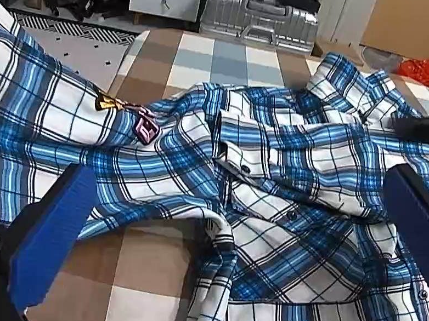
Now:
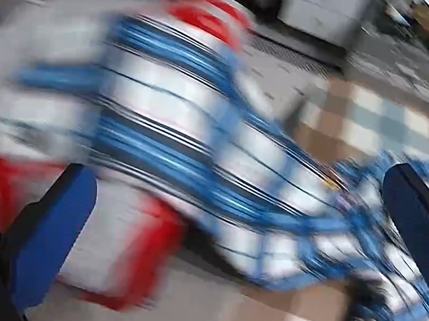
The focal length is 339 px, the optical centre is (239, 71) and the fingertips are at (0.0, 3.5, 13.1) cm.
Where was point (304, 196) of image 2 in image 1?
[74, 120]
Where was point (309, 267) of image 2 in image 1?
[102, 212]
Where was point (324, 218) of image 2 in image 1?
[118, 152]
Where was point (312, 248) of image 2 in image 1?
[107, 190]
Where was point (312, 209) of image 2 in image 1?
[91, 137]
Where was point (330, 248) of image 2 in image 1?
[137, 190]
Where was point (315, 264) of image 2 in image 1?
[111, 209]
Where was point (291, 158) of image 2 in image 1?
[40, 68]
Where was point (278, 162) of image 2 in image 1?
[18, 71]
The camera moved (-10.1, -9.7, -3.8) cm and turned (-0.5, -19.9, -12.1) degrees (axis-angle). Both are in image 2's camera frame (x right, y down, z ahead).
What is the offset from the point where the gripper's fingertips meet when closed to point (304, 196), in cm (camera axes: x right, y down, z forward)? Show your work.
Same point in image 1: (74, 120)
Lens distortion: too large to triangulate
Depth ≈ 28.3 cm
Right of the camera ≈ 5.8 cm
Down from the camera ≈ 11.2 cm
From the fingertips = (right, down, depth) − fingertips = (5.8, 11.2, 28.3) − (0.0, 3.5, 13.1) = (5.8, 7.7, 15.2) cm
Would closing now pinch that exact spot? no
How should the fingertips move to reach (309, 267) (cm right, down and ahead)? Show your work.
Same point in image 1: (102, 212)
Lens distortion: too large to triangulate
Depth ≈ 28.8 cm
Right of the camera ≈ 6.9 cm
Down from the camera ≈ 19.3 cm
From the fingertips = (right, down, depth) − fingertips = (6.9, 19.3, 28.8) − (0.0, 3.5, 13.1) = (6.9, 15.8, 15.7) cm
Would closing now pinch that exact spot? no
